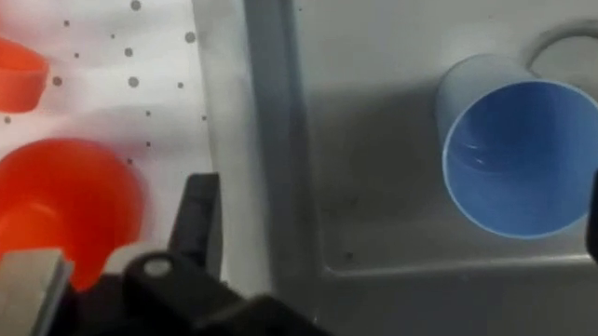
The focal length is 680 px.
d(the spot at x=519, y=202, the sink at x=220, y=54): 10.0 cm
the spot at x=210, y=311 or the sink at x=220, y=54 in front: the spot at x=210, y=311
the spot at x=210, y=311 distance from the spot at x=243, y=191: 10.6 cm
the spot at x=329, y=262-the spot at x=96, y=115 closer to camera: the spot at x=96, y=115
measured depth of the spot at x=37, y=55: 19.2 cm
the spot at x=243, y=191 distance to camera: 20.3 cm
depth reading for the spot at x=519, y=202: 20.9 cm
